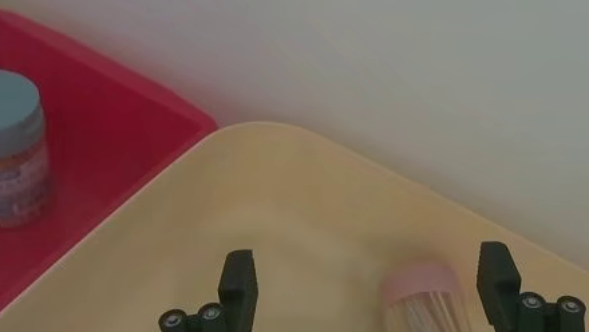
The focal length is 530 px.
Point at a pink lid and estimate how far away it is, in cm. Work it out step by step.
Position in the image: (422, 276)
Endpoints: (381, 287), (453, 274)
Span in pixels = √((453 - 381)² + (287 - 274)²) = 73 px
Actual span ≈ 4.6 cm
Distance from the camera = focal length × actual span / span in pixels = 530 × 4.6 / 73 = 33.4 cm
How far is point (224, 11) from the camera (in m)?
0.31
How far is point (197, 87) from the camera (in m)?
0.36
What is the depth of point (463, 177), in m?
0.32
